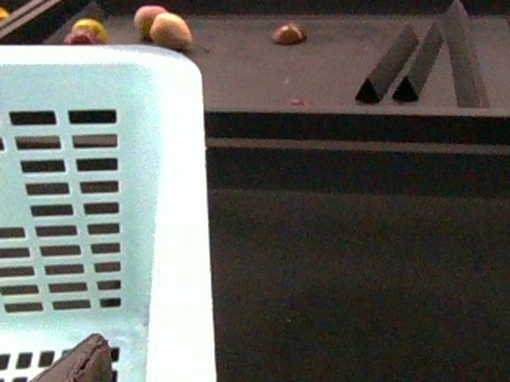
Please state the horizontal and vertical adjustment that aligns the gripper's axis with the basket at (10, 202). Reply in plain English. It's 0.185 m to the left and 0.100 m down in the gripper's frame.
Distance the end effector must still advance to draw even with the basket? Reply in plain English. Approximately 0.239 m.
